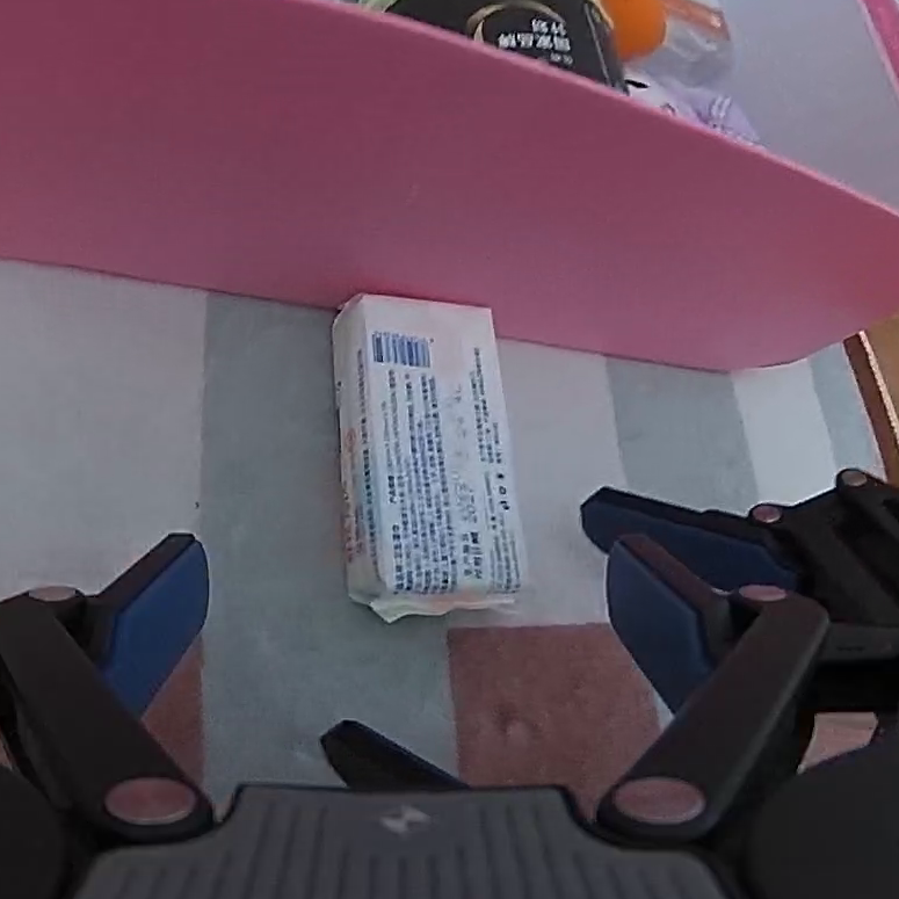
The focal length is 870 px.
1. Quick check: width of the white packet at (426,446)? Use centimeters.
4.5 centimeters.
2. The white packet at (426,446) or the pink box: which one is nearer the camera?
The pink box.
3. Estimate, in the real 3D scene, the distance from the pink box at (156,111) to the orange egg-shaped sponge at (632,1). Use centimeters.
19.5 centimeters.
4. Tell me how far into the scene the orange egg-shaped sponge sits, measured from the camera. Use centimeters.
28.0 centimeters.
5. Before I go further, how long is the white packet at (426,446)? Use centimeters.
8.0 centimeters.
